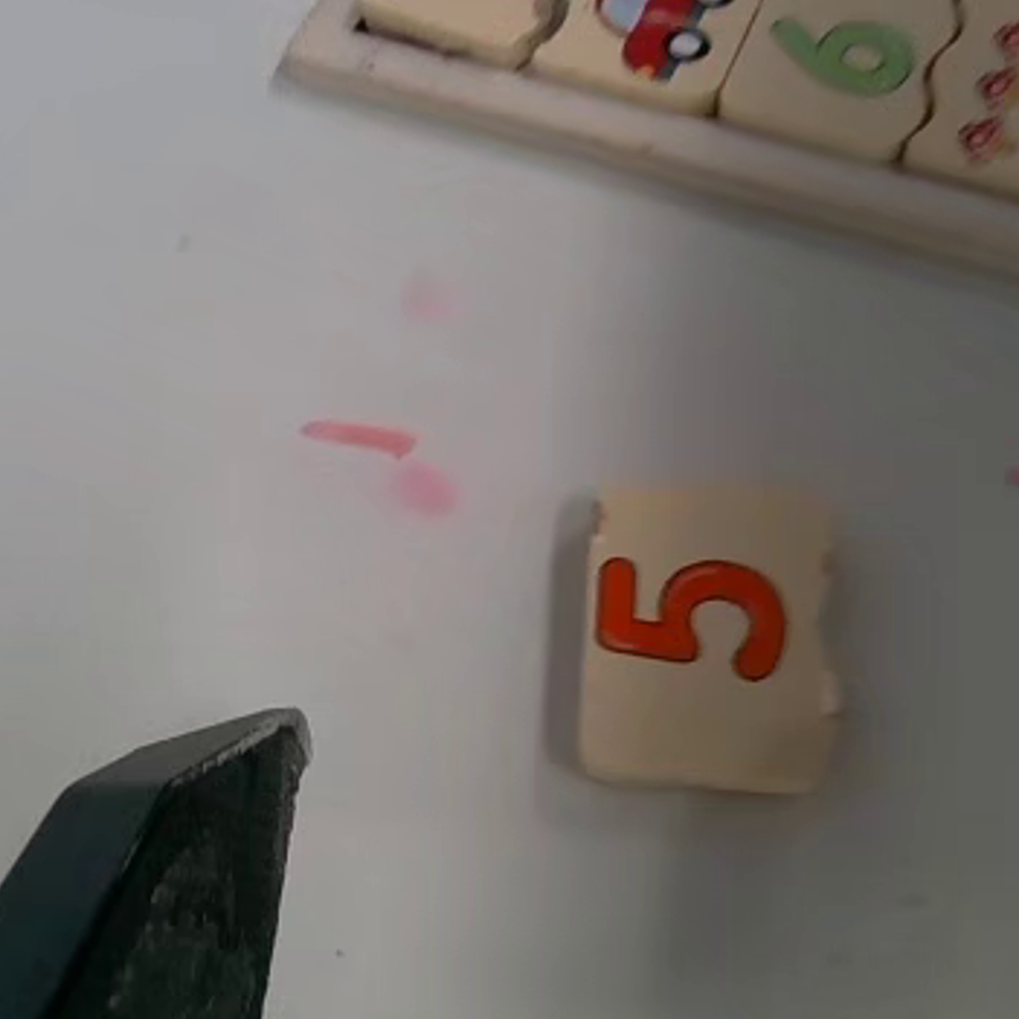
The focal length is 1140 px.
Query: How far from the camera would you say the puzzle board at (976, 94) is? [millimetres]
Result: 162
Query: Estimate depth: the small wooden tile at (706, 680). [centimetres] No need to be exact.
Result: 13
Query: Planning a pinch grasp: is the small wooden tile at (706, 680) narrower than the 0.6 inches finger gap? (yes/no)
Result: no
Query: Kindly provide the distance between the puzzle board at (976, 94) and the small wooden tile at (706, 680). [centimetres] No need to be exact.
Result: 10
